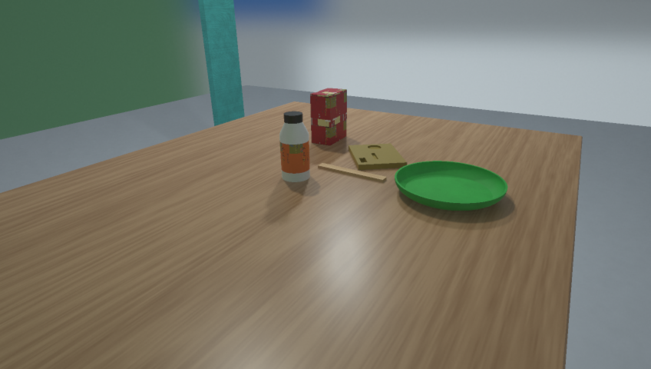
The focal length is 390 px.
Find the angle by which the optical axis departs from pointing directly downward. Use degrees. 66 degrees
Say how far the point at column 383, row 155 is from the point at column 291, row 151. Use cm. 19.1 centimetres
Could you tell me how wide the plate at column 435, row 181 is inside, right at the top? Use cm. 15.5 centimetres
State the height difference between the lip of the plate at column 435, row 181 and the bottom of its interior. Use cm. 1.9 centimetres
